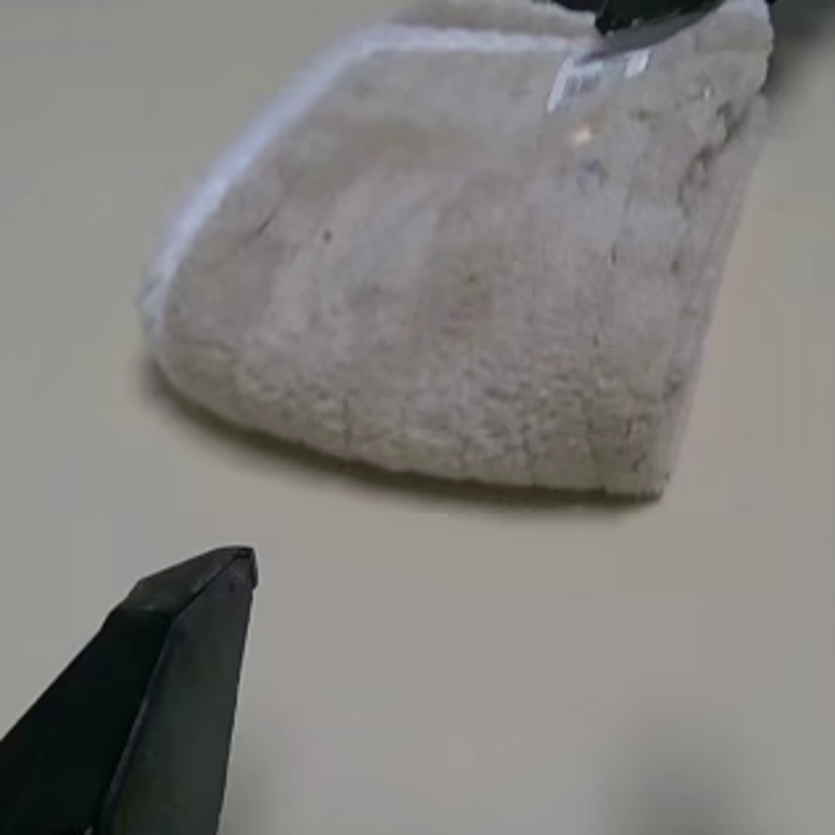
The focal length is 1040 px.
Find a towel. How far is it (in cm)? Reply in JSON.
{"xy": [443, 272], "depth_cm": 22.3}
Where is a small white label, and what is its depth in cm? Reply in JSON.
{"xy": [586, 75], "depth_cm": 27.2}
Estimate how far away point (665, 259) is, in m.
0.222
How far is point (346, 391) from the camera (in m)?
0.218
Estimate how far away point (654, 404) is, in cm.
20.9
